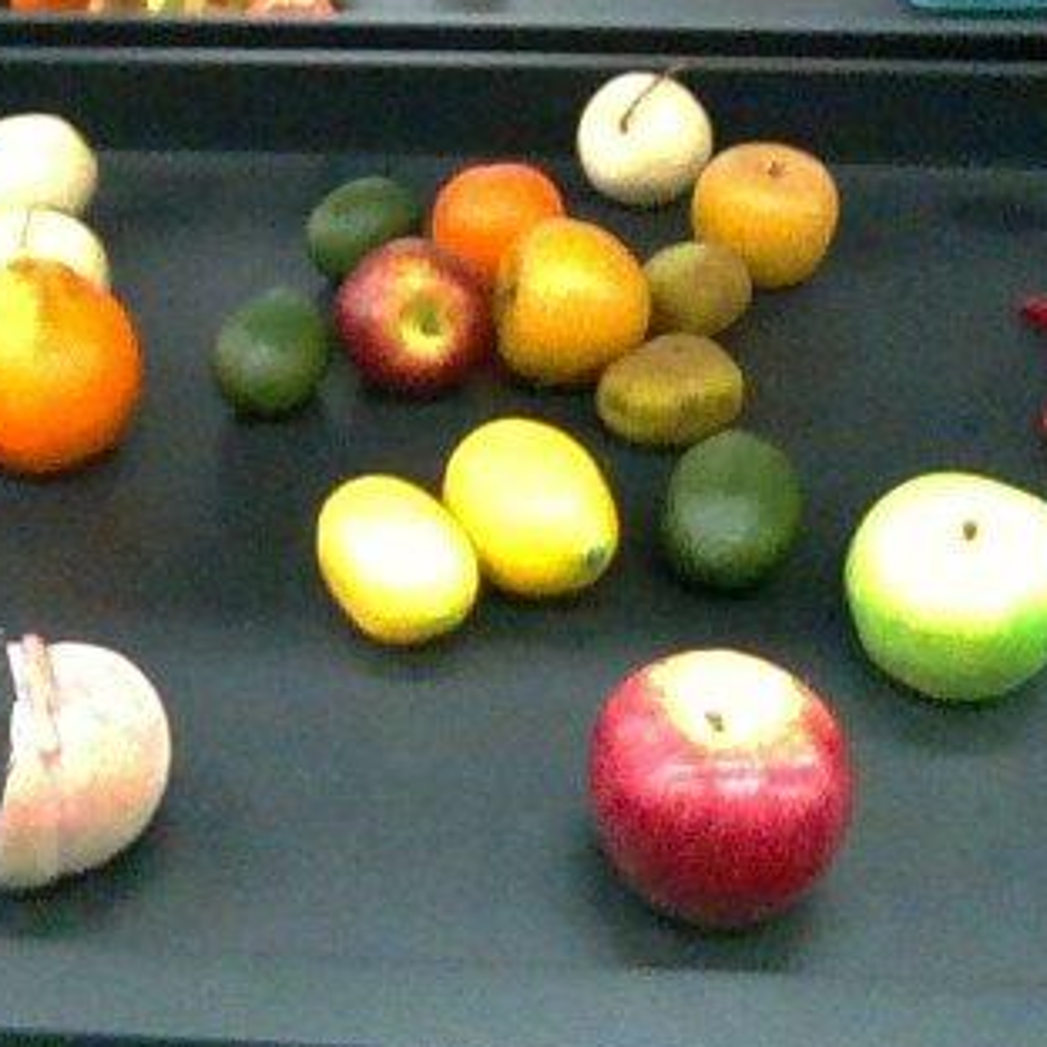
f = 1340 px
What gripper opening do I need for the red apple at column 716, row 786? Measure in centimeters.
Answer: 8 centimeters.
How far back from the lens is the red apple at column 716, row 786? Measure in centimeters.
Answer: 41 centimeters.
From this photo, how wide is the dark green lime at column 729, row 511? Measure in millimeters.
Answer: 59 millimeters.
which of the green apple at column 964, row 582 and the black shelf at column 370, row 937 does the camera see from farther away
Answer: The green apple.
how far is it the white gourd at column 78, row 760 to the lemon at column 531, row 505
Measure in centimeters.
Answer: 22 centimeters.
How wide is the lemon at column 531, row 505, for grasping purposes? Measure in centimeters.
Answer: 6 centimeters.
